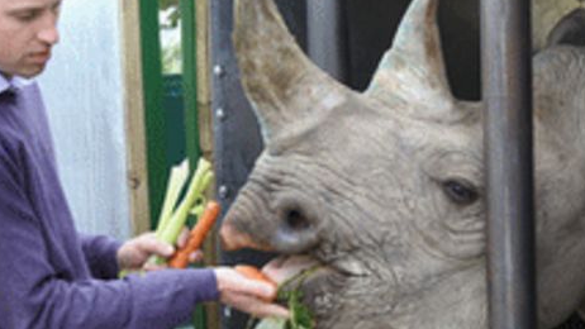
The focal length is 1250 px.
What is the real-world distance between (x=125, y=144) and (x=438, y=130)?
39.1 inches

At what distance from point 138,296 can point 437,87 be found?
758 millimetres

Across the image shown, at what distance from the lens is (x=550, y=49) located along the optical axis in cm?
301

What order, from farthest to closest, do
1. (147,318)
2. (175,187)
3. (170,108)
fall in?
(170,108) → (175,187) → (147,318)

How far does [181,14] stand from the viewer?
328 centimetres

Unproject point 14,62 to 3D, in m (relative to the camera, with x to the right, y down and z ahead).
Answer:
(-0.54, -0.20, 2.41)

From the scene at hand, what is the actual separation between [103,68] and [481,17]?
1.24 metres

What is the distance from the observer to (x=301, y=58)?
2534 millimetres

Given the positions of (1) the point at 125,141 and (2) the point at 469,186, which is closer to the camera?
(2) the point at 469,186

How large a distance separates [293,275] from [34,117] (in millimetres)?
661

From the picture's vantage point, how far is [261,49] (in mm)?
2521

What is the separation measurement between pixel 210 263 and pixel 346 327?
2.91ft

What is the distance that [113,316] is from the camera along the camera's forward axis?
93.6 inches

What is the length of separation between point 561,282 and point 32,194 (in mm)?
1147

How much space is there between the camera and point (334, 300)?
247 centimetres

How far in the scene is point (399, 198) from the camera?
8.19 ft

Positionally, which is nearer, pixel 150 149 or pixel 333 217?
pixel 333 217

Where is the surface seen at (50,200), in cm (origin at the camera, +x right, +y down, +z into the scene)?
(-49, 7, 251)

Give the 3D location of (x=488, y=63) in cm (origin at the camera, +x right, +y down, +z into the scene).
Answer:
(37, -19, 236)

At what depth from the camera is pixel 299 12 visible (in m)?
3.35

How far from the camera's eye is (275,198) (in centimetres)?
242

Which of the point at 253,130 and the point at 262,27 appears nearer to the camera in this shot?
the point at 262,27

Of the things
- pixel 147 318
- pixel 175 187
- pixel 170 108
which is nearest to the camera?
pixel 147 318
